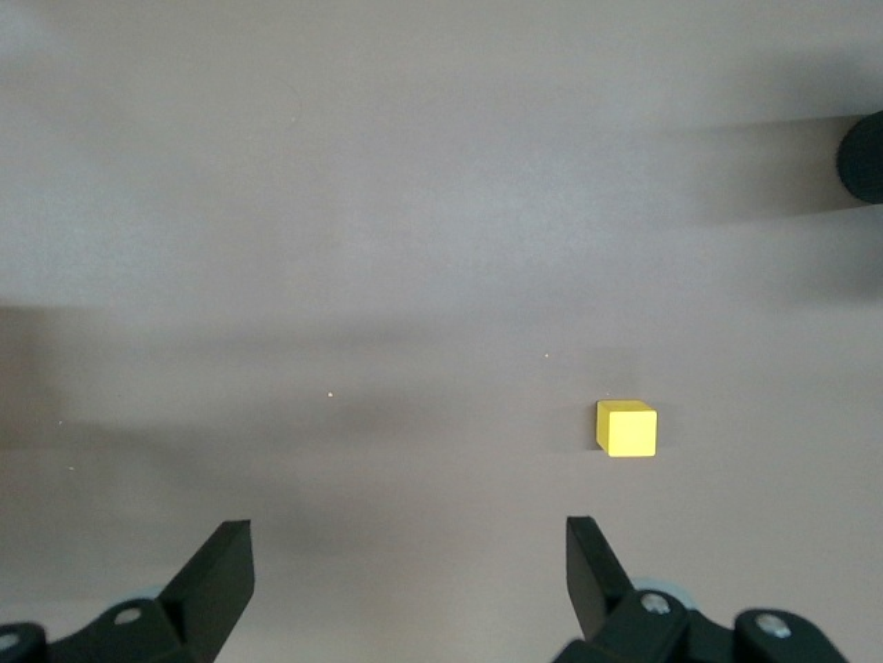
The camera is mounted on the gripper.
How wide do my fingers need to spread to hold the block (m)? Answer: About 0.061 metres across.
